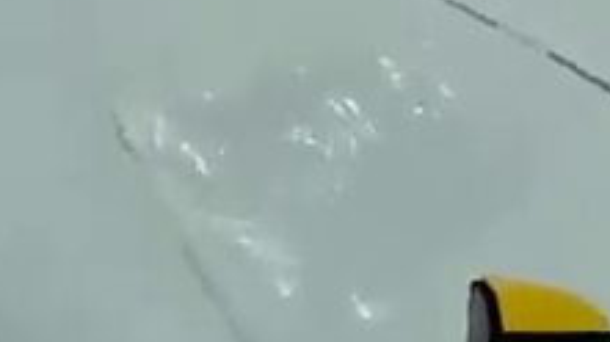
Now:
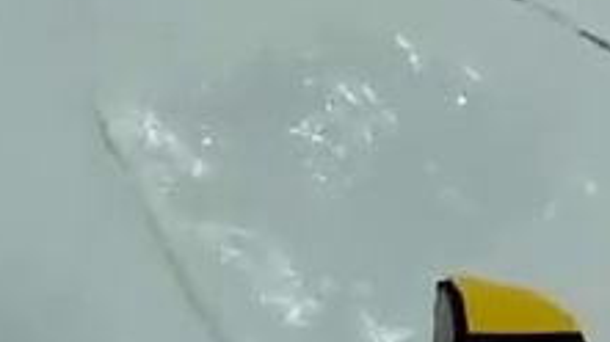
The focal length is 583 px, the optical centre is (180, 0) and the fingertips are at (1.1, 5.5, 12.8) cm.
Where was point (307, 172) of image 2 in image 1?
[301, 173]
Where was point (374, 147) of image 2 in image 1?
[359, 154]
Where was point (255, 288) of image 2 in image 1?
[264, 274]
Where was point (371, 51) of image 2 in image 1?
[357, 68]
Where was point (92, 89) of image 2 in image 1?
[103, 97]
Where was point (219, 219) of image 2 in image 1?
[227, 212]
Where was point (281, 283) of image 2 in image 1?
[287, 270]
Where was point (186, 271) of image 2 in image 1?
[199, 258]
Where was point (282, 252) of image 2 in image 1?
[285, 243]
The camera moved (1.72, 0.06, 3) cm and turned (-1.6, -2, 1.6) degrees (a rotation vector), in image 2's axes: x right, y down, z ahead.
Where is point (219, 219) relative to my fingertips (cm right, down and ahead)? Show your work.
Same point in image 1: (227, 212)
Lens distortion: small
With the camera's turn undone = (227, 212) rotated by (1.6, 2, -1.6) degrees = (253, 193)
Parallax in x = 253 - 219 = 34 px
Pixels from centre = 253 - 180 = 73 px
Depth = (focal length * move right - pixels from centre * move ahead) / parallax = (583 * 1.72 - 73 * 3) / 34 = (1002.76 - 219) / 34 = 783.76 / 34 = 23.1 cm
Right of the camera ~ 1.6 cm
Down from the camera ~ 9.1 cm
From the fingertips = (right, down, depth) - fingertips = (1.6, 9.1, 23.1) - (1.1, 5.5, 12.8) = (0.5, 3.6, 10.3) cm
Between the fingers? no
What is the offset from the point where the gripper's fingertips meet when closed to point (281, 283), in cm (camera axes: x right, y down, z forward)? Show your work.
Same point in image 1: (287, 270)
Lens distortion: noticeable, but triangulation still works here
With the camera's turn undone = (287, 270) rotated by (1.6, 2, -1.6) degrees = (314, 249)
Parallax in y = 249 - 283 = -34 px
Pixels from centre = 249 - 0 = 249 px
Depth = (focal length * move down - pixels from centre * move ahead) / parallax = (583 * 0.06 - 249 * 3) / (-34) = (34.98 - 747) / (-34) = -712.02 / (-34) = 20.9 cm
Right of the camera ~ 4.0 cm
Down from the camera ~ 11.2 cm
From the fingertips = (right, down, depth) - fingertips = (4.0, 11.2, 20.9) - (1.1, 5.5, 12.8) = (2.9, 5.7, 8.1) cm
Between the fingers? no
